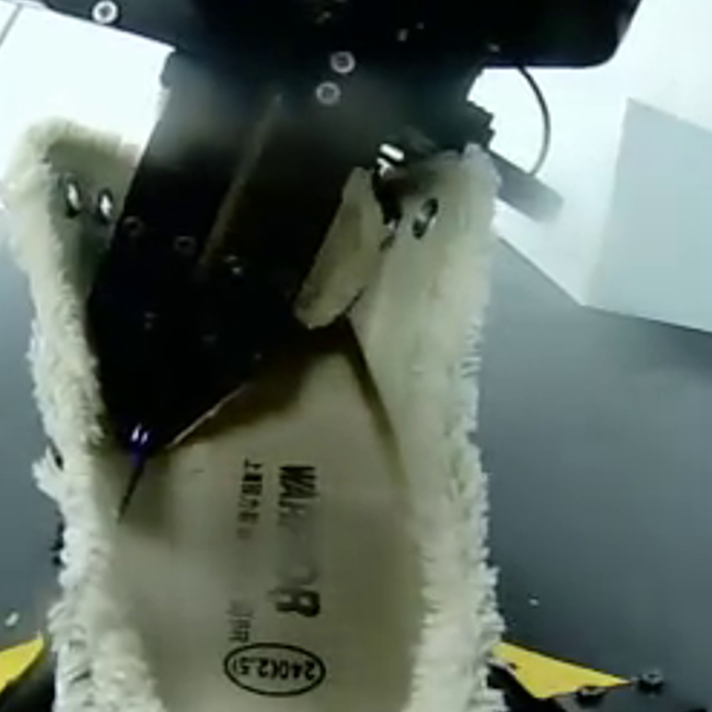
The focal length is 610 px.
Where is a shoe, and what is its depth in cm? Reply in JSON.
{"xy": [278, 624], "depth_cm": 11.1}
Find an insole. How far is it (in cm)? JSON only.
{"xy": [266, 546], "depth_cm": 12.9}
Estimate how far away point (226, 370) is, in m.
0.142
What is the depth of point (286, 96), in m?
0.105
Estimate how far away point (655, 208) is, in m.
0.309
